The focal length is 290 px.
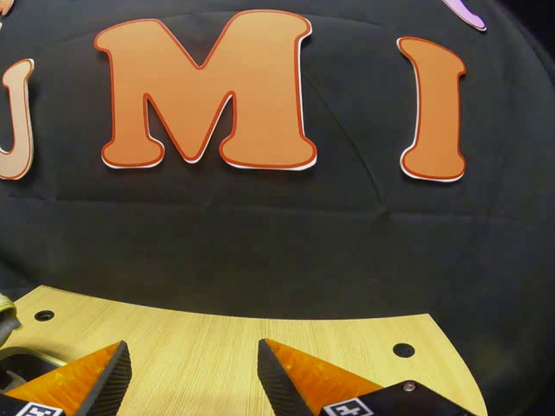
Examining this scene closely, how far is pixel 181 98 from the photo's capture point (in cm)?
38.3

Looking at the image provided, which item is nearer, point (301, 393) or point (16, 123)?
point (301, 393)

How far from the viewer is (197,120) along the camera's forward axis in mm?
396

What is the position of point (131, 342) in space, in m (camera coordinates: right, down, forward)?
(-0.269, 0.306, 0.435)

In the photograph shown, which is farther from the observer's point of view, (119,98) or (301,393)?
(119,98)

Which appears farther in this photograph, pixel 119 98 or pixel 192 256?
pixel 192 256

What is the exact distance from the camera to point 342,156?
430 millimetres

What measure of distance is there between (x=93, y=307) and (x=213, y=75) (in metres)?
0.624

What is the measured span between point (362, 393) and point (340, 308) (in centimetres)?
51.5

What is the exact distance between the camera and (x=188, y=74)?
1.219 ft

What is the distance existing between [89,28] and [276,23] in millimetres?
340

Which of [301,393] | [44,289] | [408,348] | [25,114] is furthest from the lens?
[44,289]

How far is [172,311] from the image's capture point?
56.2 centimetres

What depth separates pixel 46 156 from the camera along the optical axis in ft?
1.303

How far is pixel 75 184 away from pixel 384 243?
1.959 feet

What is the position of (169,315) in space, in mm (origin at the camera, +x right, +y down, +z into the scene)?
(-228, 275, 545)

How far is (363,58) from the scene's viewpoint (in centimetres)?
38.1

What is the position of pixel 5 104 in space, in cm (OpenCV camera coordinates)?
(-54.8, -28.3, 34.5)

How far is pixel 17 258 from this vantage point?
0.476 metres

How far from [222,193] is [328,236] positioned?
0.200 meters

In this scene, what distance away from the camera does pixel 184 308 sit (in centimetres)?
55.8

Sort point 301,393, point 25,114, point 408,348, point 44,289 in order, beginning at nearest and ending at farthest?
1. point 301,393
2. point 25,114
3. point 408,348
4. point 44,289

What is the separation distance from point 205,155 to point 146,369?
1.426 feet
